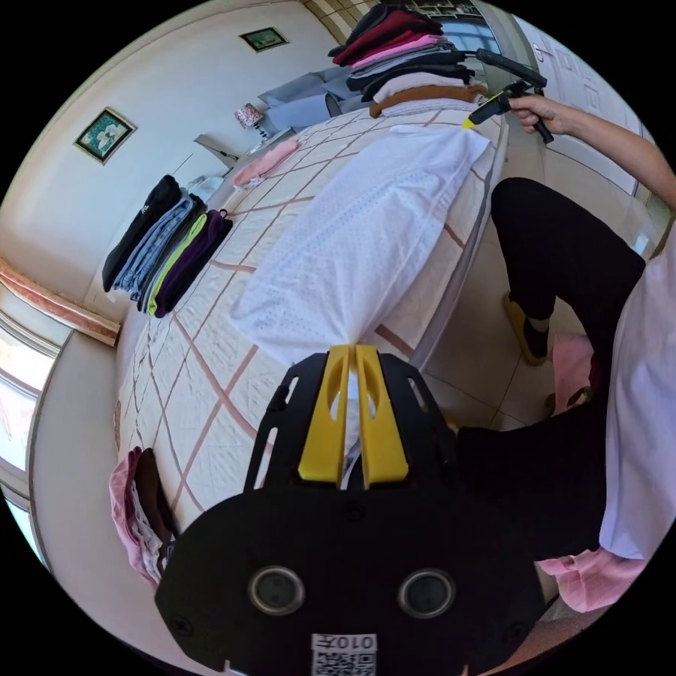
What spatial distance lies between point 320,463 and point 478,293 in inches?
36.00

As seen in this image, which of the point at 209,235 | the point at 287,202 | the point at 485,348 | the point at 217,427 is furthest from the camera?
the point at 485,348

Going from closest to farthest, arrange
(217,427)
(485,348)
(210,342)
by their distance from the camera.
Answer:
(217,427)
(210,342)
(485,348)

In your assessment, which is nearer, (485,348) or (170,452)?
(170,452)

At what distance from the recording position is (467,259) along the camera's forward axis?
281 millimetres

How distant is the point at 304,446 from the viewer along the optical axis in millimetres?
68

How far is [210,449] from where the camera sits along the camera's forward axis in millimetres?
248

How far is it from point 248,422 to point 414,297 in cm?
25.7

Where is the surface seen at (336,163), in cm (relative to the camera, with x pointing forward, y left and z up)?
(40.3, 0.8, 41.4)

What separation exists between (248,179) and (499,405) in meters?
1.210

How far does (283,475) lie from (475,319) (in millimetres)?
854

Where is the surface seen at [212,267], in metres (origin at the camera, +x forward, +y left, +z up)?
(0.484, 0.327, 0.186)

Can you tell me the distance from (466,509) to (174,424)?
0.471m

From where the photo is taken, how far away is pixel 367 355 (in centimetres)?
11.3

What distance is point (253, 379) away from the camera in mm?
255

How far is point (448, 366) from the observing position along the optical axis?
0.696 m

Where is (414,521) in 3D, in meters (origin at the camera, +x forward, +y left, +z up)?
(0.039, -0.020, -0.047)

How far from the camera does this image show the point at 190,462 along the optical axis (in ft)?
0.857

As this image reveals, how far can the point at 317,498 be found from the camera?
47 millimetres

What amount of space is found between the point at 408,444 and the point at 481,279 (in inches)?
37.02

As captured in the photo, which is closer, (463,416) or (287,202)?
(287,202)

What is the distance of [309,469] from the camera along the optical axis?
2.38 inches

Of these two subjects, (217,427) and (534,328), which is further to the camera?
(534,328)
